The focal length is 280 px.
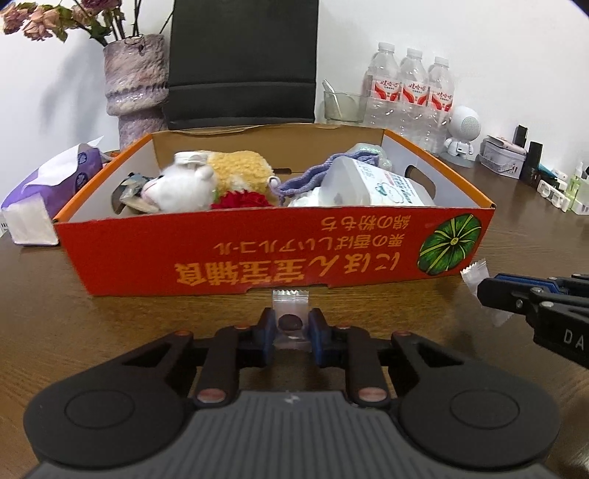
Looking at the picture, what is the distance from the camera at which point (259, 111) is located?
0.42 metres

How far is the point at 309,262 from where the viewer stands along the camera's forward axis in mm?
177

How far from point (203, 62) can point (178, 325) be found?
41.7 centimetres

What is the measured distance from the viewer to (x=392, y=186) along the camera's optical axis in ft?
0.60

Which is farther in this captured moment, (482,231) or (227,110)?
(227,110)

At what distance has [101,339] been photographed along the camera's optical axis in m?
0.15

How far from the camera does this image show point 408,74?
430mm

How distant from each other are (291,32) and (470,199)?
0.36 metres

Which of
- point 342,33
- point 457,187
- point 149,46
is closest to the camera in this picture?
point 457,187

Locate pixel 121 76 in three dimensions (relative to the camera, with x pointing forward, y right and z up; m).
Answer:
(0.342, -0.303, 0.302)

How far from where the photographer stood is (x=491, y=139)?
503mm

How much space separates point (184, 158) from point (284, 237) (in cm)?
10.9

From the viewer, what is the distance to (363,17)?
1.283 feet

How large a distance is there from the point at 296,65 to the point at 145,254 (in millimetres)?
377

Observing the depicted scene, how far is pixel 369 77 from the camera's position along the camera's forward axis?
1.462 feet

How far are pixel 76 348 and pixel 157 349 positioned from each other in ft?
0.41

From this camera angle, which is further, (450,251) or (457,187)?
(457,187)

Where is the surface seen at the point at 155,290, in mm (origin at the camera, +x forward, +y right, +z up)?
(176, -98, -30)

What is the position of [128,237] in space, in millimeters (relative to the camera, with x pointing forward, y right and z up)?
(143, -99, 6)

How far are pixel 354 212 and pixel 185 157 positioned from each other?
137 mm

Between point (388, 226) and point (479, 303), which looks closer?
point (388, 226)

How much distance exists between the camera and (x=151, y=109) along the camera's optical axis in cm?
41.9

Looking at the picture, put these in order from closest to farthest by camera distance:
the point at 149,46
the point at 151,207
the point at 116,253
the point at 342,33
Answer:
the point at 116,253 < the point at 151,207 < the point at 149,46 < the point at 342,33
